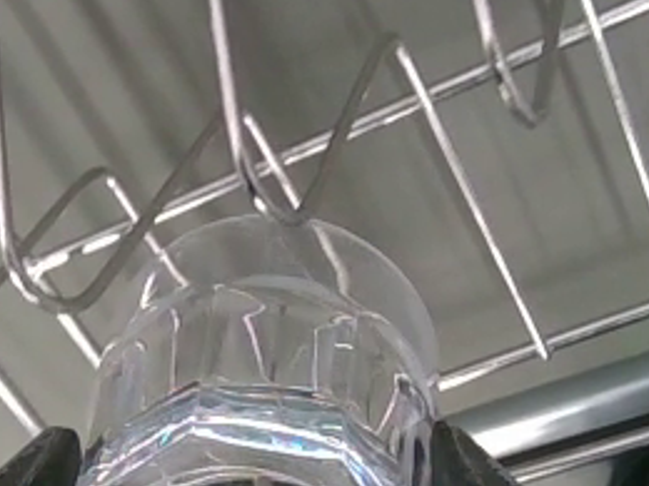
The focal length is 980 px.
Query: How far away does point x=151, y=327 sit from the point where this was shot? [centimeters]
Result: 15.1 cm
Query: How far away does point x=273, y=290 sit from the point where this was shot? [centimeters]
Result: 15.7 cm
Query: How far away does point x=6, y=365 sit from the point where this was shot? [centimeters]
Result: 24.5 cm
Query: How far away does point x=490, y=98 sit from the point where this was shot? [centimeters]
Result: 20.5 cm
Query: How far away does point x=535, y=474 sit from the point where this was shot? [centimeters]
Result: 24.4 cm
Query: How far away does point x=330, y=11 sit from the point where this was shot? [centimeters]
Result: 19.7 cm
